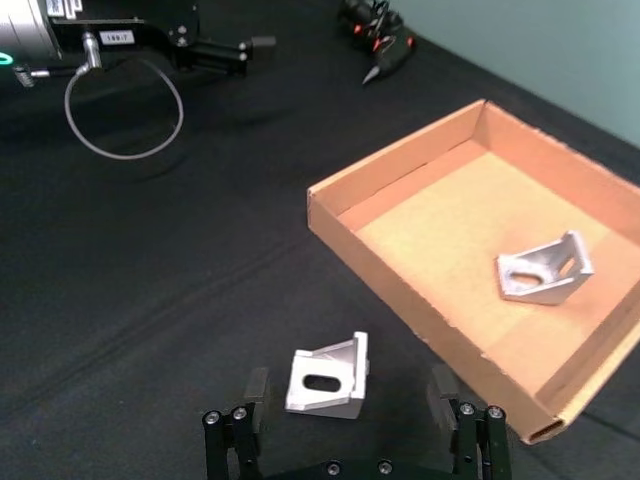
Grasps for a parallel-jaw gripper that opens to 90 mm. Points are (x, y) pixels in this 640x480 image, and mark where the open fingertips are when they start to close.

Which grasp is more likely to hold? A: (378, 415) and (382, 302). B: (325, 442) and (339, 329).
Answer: B

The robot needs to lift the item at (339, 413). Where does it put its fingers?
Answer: [[334, 450], [341, 325]]

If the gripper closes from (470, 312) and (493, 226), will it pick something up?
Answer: No

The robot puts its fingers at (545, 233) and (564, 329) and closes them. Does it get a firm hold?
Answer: Yes

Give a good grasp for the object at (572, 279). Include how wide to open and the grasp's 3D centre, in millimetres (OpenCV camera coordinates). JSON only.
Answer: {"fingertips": [[535, 325], [541, 231]], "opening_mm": 84, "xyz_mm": [150, 23, 267]}

